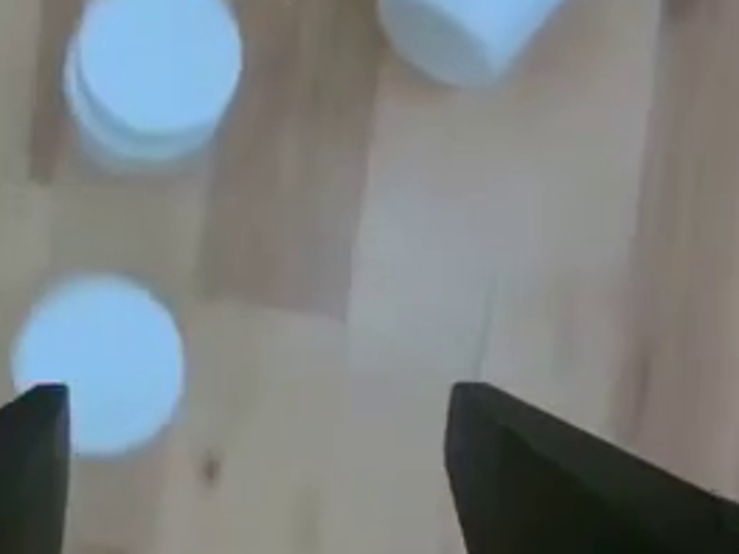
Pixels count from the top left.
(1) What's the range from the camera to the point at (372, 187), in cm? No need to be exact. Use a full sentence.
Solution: The estimated depth of the point at (372, 187) from the camera is 28 cm.
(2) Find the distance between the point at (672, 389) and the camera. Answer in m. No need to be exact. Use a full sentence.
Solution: The z-distance from the camera to the point at (672, 389) is 0.31 m.
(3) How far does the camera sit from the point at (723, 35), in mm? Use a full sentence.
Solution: In this image, the depth of the point at (723, 35) is roughly 315 mm.
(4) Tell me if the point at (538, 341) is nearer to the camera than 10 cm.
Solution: No.
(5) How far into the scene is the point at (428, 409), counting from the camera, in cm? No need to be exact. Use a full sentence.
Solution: Seen from the camera, the point at (428, 409) lies at a depth of 28 cm.
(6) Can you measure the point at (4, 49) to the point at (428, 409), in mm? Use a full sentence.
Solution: The estimated distance from the point at (428, 409) to the point at (4, 49) is 163 mm.
